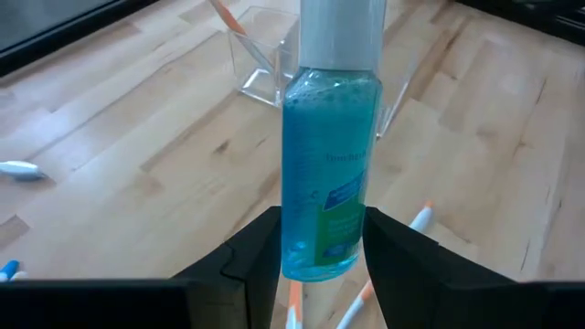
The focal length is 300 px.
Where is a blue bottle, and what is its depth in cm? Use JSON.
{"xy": [334, 90], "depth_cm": 7.7}
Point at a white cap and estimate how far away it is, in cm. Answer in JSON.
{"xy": [342, 23], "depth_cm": 7.1}
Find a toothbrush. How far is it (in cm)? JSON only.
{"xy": [226, 16], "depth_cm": 27.9}
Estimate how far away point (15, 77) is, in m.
0.35
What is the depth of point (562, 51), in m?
0.45
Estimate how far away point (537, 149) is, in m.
0.33
